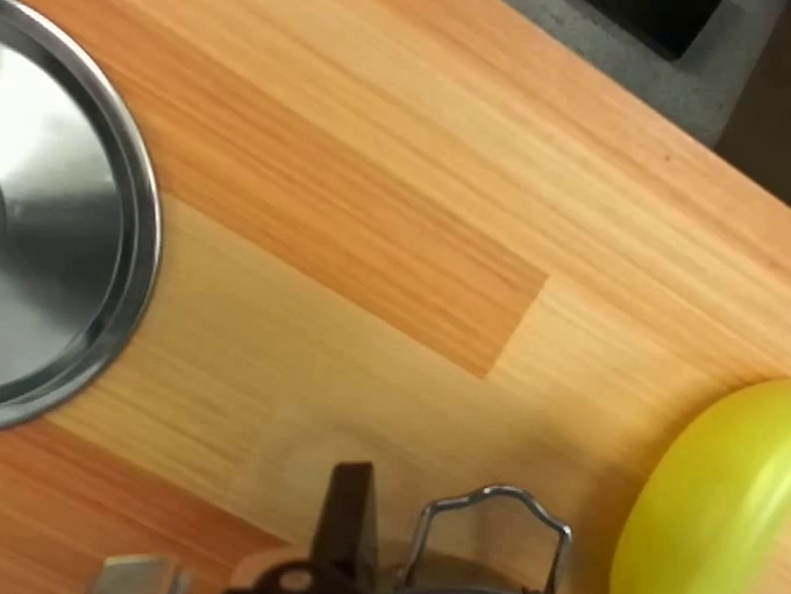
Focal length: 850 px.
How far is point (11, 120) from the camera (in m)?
0.18
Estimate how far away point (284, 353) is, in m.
0.20
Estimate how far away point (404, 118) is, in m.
0.20
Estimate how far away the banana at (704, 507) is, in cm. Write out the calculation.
Actual span ≈ 3.4 cm
Edges: (653, 473), (772, 552)
Apparent span = sqrt((772 - 653)^2 + (552 - 473)^2) = 143 px
Distance from the camera = focal length * actual span / apparent span = 850 * 3.4 / 143 = 20.2 cm
